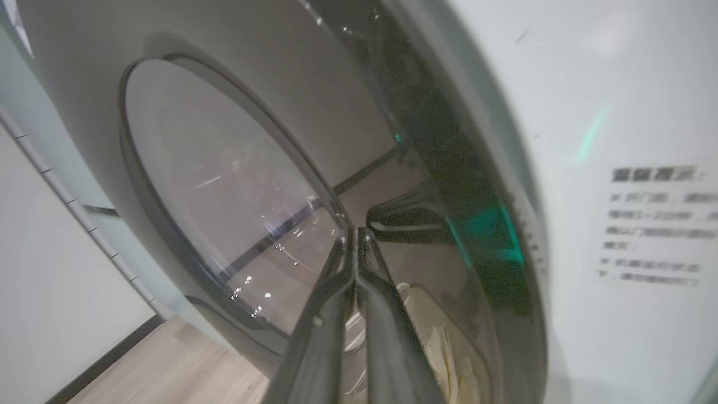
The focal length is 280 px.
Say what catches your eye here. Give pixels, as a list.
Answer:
- glass (224,184)

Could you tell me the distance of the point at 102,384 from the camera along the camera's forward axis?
0.708 metres

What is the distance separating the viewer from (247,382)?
56.7cm
